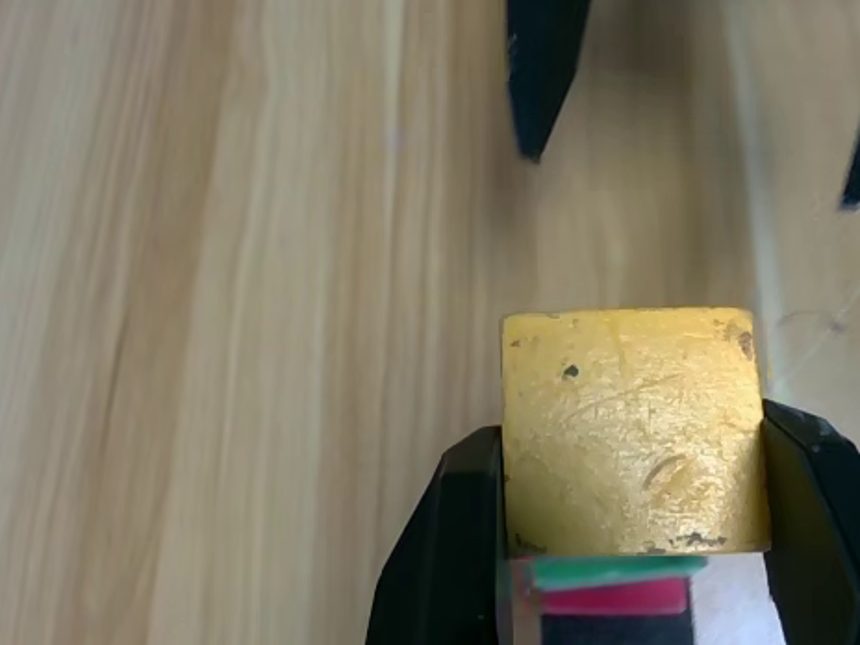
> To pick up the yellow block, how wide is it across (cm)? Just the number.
4.1
